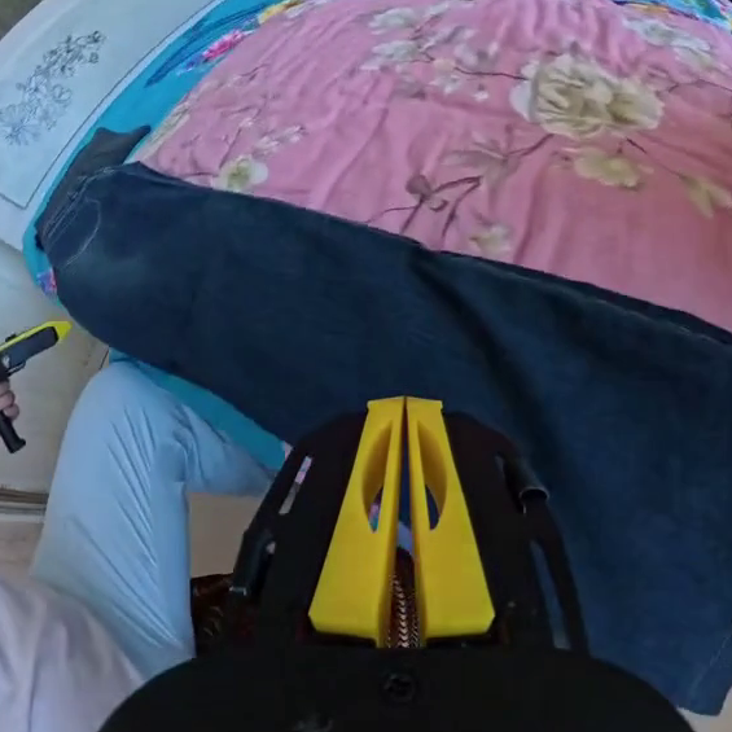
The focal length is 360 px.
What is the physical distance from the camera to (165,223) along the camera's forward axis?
505 mm

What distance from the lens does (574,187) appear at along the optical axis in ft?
1.058

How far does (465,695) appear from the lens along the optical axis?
37mm

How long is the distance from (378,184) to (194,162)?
16.07 inches

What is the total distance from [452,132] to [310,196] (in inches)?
7.94

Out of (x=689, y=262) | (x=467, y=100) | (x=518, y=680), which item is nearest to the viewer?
(x=518, y=680)

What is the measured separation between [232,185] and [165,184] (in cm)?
13.9

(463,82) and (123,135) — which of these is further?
(123,135)

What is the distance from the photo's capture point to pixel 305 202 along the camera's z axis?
45.1 centimetres

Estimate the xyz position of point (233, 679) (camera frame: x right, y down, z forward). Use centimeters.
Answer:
(-2.2, 4.8, 4.2)

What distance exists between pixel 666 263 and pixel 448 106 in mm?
362

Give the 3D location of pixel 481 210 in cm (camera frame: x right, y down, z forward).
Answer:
(11.8, -16.7, 35.5)

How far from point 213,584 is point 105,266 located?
556 millimetres

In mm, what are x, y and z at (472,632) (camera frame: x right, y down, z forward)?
(18, 48, 52)

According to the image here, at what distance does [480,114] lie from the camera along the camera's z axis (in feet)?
1.358

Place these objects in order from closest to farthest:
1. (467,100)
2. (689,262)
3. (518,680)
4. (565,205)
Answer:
(518,680), (689,262), (565,205), (467,100)

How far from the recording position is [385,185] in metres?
0.411

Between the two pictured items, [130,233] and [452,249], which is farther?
[130,233]

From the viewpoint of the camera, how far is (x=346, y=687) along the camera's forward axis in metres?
0.040

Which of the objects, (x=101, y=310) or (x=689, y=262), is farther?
(x=101, y=310)

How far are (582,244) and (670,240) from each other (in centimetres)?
9.3

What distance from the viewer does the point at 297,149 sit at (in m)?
0.495

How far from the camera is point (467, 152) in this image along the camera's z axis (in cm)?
39.0
